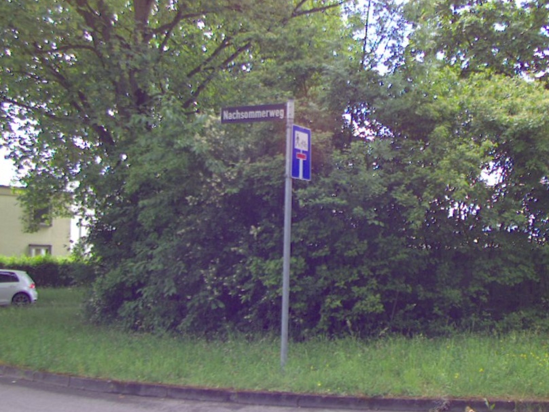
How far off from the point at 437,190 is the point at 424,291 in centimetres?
165

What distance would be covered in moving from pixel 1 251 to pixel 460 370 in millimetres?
36518

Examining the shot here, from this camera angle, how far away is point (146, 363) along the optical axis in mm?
8526

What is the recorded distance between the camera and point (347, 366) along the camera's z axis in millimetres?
7717

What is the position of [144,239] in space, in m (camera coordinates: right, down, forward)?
(-2.22, 0.56, 11.50)

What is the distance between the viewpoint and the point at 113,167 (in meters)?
12.9

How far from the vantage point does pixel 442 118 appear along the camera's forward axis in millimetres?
11505

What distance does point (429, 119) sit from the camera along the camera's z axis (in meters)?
10.8

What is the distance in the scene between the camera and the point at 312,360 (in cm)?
826

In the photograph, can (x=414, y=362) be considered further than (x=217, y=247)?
No

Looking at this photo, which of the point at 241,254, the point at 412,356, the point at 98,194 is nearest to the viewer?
the point at 412,356

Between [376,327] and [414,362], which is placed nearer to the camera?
[414,362]

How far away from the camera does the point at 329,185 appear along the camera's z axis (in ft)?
31.3

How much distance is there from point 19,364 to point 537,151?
8.36 meters

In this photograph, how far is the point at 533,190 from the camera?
37.8 feet

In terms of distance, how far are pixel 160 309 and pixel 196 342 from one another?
305 centimetres

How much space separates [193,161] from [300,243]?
204 cm

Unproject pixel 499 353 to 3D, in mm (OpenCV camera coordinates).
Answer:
(2843, 1792, 8429)

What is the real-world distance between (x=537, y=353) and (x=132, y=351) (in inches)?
219

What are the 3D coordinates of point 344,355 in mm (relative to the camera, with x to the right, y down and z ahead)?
(892, 1841, 8500)

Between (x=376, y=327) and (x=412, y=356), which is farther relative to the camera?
(x=376, y=327)

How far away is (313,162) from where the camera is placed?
1025cm

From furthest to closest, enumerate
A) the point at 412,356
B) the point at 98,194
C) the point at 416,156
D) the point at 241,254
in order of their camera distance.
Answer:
the point at 98,194, the point at 241,254, the point at 416,156, the point at 412,356
